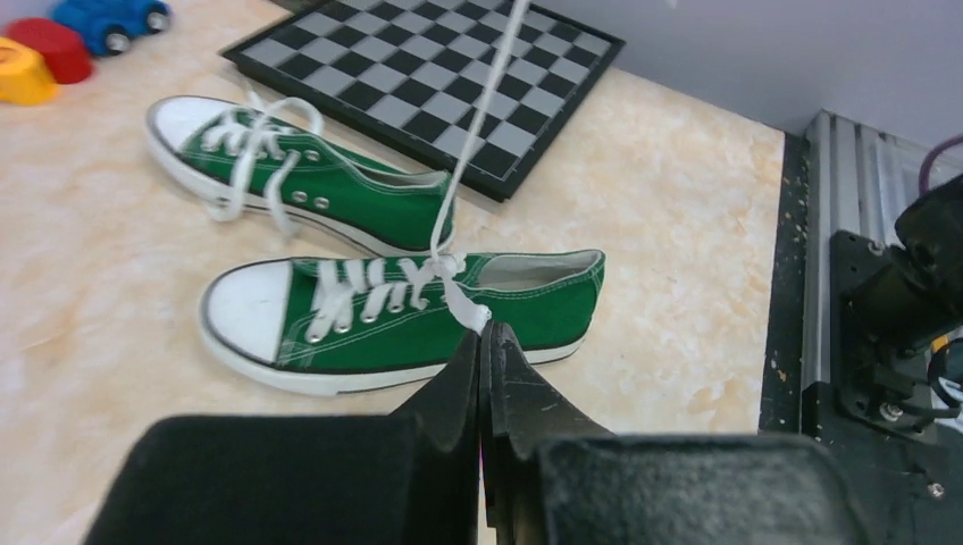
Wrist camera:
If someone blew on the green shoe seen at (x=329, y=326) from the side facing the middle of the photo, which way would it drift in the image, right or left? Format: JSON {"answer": "left"}
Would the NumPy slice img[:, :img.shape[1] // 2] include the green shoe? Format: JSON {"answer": "yes"}
